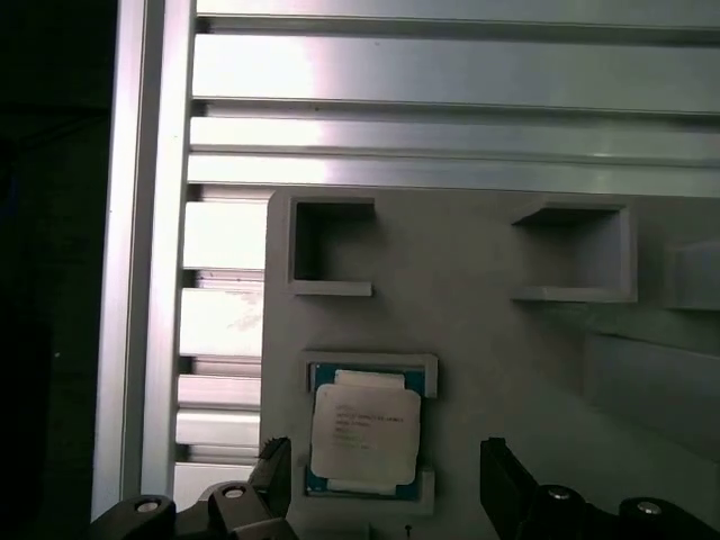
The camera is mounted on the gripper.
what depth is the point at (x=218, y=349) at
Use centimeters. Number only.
20.4
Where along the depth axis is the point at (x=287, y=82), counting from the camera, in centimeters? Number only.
20.7
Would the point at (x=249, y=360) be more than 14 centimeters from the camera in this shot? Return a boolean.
true
